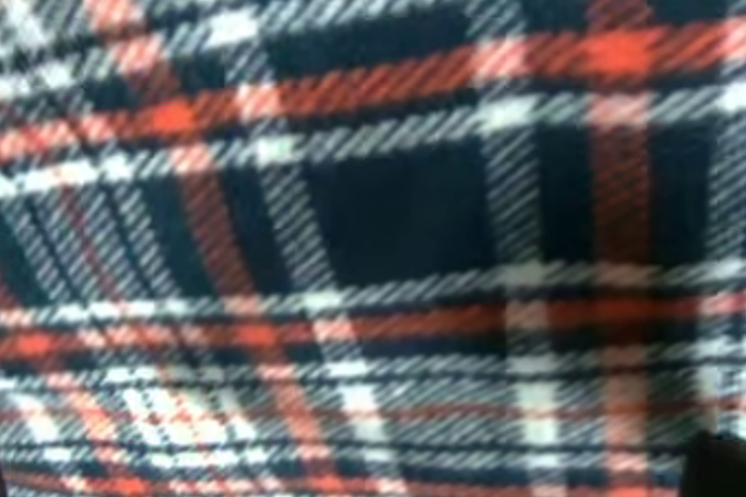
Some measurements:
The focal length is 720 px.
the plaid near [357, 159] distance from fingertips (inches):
1.6
